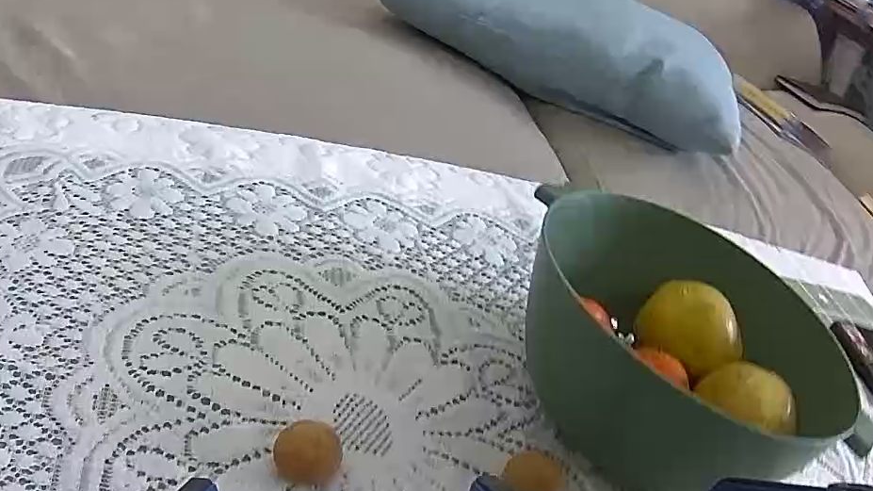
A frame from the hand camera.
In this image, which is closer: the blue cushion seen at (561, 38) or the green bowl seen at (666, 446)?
the green bowl
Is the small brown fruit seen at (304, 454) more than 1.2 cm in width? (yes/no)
yes
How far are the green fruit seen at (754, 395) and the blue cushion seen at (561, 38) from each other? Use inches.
approximately 21.1 in
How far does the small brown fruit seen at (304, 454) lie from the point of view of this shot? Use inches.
approximately 10.7 in
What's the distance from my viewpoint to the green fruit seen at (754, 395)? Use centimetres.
approximately 30.8 cm
